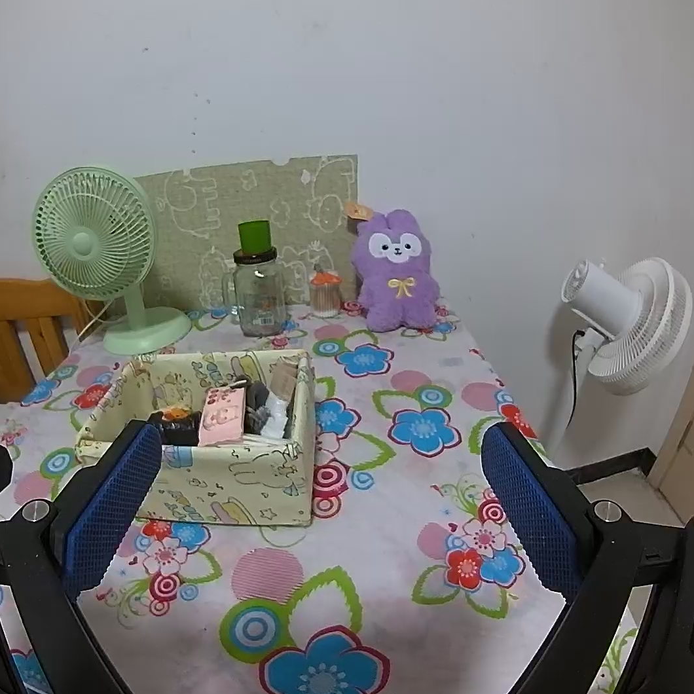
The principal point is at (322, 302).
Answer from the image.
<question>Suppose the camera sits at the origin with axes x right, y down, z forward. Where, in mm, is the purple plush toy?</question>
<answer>(124, -63, 649)</answer>
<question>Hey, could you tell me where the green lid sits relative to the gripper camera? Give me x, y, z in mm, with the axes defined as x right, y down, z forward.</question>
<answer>(-104, -114, 623)</answer>
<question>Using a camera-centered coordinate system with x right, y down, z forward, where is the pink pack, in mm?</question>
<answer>(-85, 92, 337)</answer>
